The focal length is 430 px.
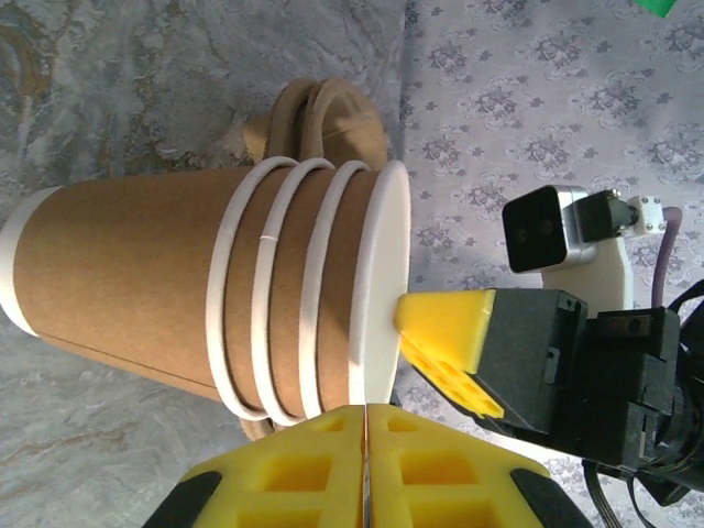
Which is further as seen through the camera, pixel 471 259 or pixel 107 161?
pixel 471 259

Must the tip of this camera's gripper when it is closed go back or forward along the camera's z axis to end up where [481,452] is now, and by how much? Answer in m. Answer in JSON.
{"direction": "back", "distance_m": 0.026}

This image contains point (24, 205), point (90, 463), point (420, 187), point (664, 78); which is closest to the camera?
point (24, 205)

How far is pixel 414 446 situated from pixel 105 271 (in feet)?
0.335

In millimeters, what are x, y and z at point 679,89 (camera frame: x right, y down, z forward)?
(344, -187, 456)

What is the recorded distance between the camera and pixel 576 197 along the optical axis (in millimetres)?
214

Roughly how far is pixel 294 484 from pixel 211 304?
0.054 meters

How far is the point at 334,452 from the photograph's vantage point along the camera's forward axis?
2.70 inches

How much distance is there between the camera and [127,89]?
190 mm

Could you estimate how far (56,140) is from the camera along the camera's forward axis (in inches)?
6.54

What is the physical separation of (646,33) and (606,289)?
411 millimetres

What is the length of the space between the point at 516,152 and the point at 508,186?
0.139 feet

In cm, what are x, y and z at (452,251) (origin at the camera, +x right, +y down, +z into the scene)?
(12.9, -1.8, 58.5)

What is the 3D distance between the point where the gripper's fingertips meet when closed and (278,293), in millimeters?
38

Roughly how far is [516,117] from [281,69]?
347 mm

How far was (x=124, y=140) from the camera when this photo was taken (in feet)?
0.630

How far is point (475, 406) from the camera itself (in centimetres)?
18.8

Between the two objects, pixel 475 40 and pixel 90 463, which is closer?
pixel 90 463

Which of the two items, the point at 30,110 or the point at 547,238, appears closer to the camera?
the point at 30,110

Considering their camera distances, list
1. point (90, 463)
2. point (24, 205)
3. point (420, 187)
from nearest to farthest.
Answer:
point (24, 205) → point (90, 463) → point (420, 187)

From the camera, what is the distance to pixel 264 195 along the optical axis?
4.62 inches

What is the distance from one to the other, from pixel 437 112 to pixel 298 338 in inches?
20.55

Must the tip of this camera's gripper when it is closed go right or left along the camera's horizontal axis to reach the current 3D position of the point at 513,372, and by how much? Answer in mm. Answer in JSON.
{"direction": "right", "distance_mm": 60}

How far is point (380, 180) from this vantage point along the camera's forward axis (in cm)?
11.6

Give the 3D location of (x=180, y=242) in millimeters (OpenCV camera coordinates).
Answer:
(-47, -6, 116)

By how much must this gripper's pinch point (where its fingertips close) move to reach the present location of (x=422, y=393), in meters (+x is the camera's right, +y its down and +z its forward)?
(0.095, 0.153, 0.538)

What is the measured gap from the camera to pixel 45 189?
161mm
